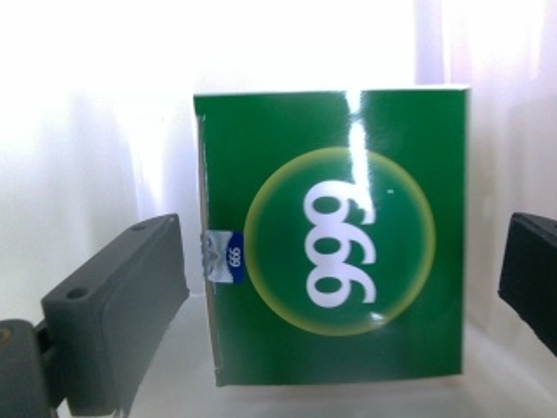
Q1. Along the viewing direction, how far away is the spot at pixel 46,35? Roughly is fine.
A1. The camera is 19 centimeters from the spot at pixel 46,35.

Q2. Is the spot at pixel 110,201 at less than 40 centimeters from the camera? True or false?
A2. True.

Q3. how far the spot at pixel 232,107 from the spot at pixel 392,39
Roughly is fine.
A3. They're about 12 centimeters apart.

Q4. Estimate the depth separation of the spot at pixel 392,39 relative to the spot at pixel 232,107. Roughly is fine.
A4. Around 8 centimeters deeper.

Q5. Calculate the distance from the spot at pixel 63,204 to the spot at pixel 138,129. Roughly is fine.
A5. approx 5 centimeters

